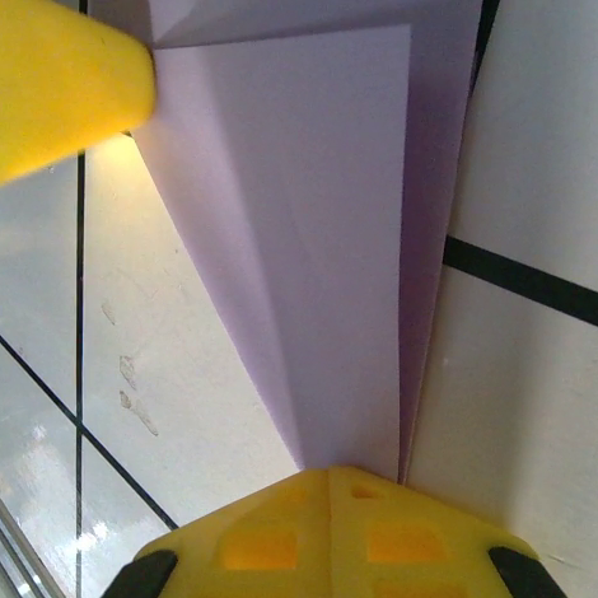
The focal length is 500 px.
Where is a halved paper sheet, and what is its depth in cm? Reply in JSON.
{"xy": [271, 143], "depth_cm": 8.6}
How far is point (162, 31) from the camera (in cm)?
9.8
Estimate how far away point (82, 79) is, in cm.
8.9
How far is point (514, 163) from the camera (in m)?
0.063
